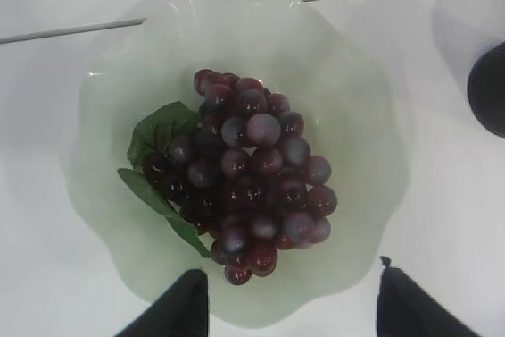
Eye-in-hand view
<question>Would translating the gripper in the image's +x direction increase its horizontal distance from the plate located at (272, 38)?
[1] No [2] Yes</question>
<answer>2</answer>
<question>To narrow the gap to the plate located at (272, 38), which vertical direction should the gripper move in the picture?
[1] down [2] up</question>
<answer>2</answer>
